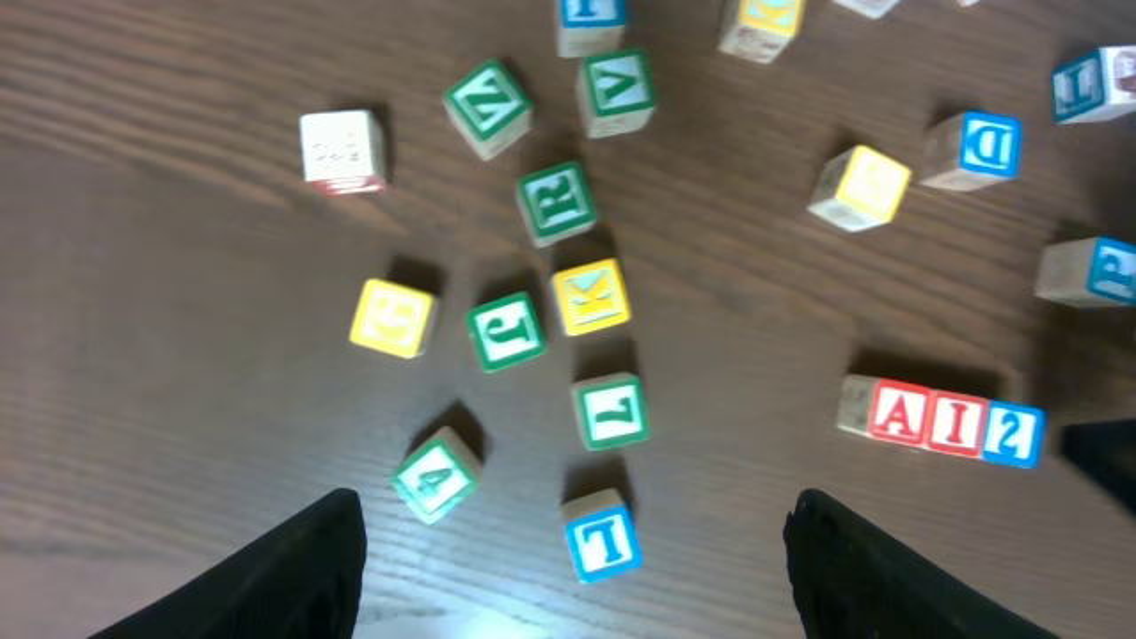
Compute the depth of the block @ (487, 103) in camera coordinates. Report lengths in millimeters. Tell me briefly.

Looking through the camera, the block @ (487, 103) is about 266mm away.

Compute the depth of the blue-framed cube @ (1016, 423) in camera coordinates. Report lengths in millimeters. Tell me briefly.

Looking through the camera, the blue-framed cube @ (1016, 423) is about 284mm away.

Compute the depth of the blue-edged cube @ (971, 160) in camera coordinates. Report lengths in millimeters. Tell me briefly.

Looking through the camera, the blue-edged cube @ (971, 160) is about 285mm away.

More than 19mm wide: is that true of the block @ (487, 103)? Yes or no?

yes

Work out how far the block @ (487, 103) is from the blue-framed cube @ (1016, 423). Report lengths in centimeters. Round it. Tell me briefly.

A string stretched from the block @ (487, 103) to the blue-framed cube @ (1016, 423) would measure 30cm.

